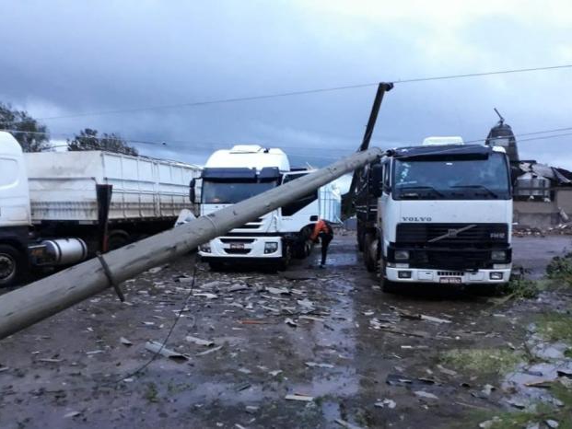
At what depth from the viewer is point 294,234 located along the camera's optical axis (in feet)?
46.9

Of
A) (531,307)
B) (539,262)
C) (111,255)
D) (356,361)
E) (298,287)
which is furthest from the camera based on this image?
(539,262)

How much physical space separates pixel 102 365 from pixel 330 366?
8.78ft

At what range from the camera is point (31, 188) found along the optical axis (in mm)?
13718

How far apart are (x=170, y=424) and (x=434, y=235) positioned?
6537 millimetres

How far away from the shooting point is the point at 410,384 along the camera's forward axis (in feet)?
18.7

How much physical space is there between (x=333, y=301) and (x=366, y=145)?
19.7ft

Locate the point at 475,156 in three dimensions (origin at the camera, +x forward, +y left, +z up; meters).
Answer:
(10.01, -3.54, 1.09)

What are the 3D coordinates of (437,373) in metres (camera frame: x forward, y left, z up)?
(6.10, -1.73, -1.81)

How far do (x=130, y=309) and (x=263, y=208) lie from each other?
5.91m

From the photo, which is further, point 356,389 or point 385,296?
point 385,296

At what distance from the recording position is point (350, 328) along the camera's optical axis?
8.25 meters

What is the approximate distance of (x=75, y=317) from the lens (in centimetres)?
879

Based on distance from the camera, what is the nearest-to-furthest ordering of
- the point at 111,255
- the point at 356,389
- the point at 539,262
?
the point at 111,255 < the point at 356,389 < the point at 539,262

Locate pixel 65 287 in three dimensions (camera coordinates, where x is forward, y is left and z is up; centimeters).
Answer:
(301, 125, -42)

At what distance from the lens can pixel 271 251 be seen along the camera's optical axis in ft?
43.6

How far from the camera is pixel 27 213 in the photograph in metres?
11.7

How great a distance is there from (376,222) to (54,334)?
7.85 m

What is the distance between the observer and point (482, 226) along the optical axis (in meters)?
9.69

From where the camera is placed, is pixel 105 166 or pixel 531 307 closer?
pixel 531 307

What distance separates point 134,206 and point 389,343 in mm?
10359

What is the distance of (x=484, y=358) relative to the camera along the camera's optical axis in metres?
6.60

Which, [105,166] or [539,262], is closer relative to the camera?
[105,166]
